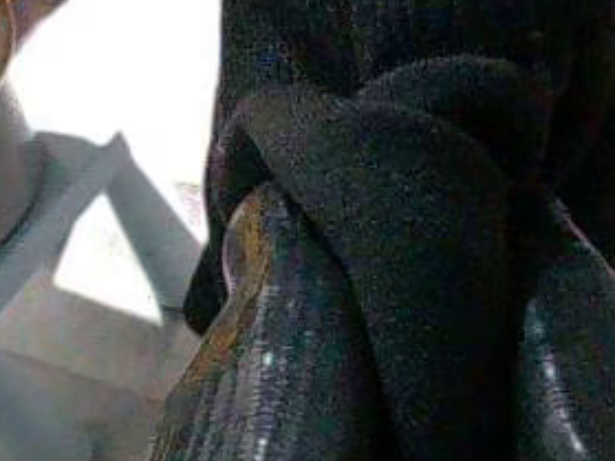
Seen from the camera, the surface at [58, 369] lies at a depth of 41.0 in.
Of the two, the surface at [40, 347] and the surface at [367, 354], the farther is the surface at [40, 347].
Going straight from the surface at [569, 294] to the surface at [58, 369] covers 40.8 in.
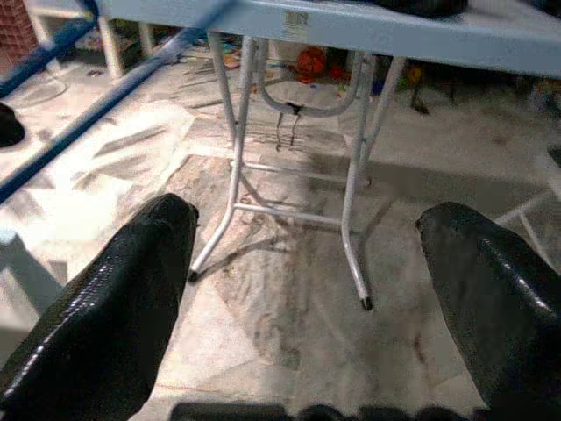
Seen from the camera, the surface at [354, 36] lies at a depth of 17.0 in.
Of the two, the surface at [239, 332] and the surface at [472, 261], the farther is the surface at [239, 332].
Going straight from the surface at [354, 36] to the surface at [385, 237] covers 32.1 in.
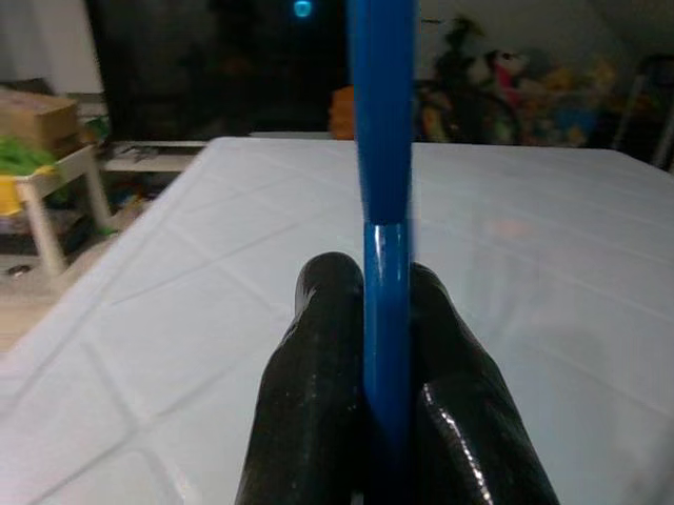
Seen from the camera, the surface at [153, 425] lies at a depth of 8.4 in.
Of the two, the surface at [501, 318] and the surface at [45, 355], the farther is the surface at [501, 318].
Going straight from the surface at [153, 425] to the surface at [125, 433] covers 0.5 in.
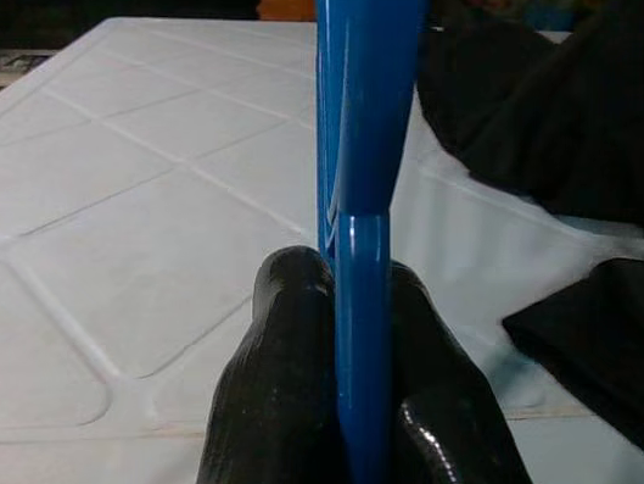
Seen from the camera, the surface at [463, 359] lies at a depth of 2.6 in.
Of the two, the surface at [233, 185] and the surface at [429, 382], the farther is the surface at [233, 185].
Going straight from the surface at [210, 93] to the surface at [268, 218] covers 8.9 in.
